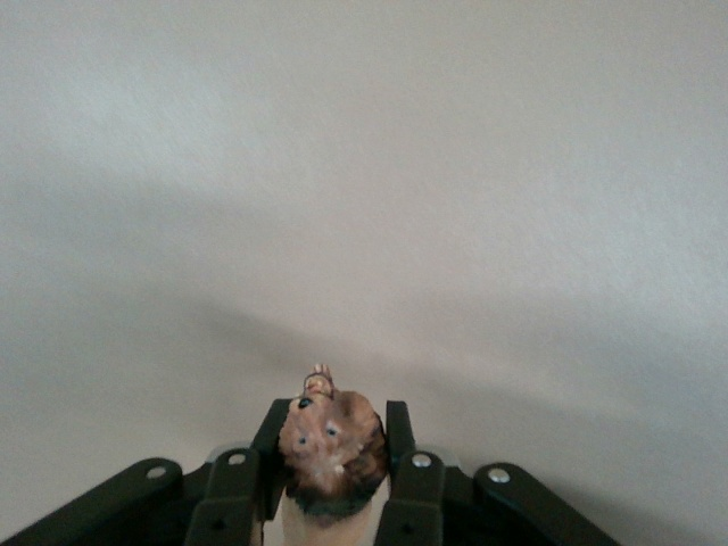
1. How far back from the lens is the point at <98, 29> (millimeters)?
240 mm.
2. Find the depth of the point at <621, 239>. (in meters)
0.238 m.
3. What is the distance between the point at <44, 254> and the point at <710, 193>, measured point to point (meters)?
0.374 m.
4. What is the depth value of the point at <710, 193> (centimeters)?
23.3 cm.
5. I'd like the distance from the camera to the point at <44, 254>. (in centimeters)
25.5 cm.
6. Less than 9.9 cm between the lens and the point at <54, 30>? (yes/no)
No.
